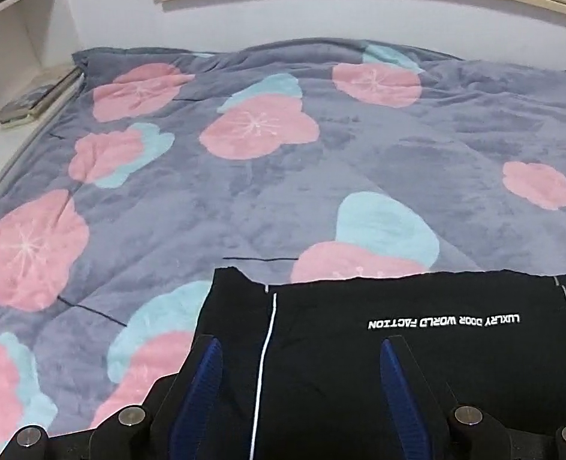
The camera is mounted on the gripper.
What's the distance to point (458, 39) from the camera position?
84.5 centimeters
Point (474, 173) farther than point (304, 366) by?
25.7 centimeters
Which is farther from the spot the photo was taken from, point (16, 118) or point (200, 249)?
point (16, 118)
